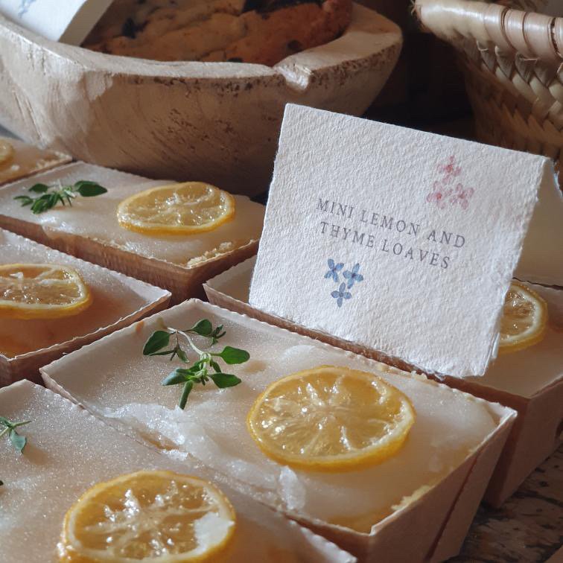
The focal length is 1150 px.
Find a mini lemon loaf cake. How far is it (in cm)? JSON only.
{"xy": [280, 412], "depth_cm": 26.0}
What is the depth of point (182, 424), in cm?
26.2
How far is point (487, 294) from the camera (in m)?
0.271
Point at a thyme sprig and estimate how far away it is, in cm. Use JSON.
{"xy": [199, 364], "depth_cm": 27.8}
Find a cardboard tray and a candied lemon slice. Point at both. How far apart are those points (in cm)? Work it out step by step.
Cardboard tray: at (418, 516), depth ≈ 24.2 cm
Candied lemon slice: at (330, 419), depth ≈ 25.5 cm
Difference in the image plane ≈ 2.6 cm
Depth difference = 25.5 - 24.2 = 1.3 cm
Straight-line distance = √(difference in the image plane² + depth difference²) = √(2.6² + 1.3²) = 2.9 cm
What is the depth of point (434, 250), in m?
0.279
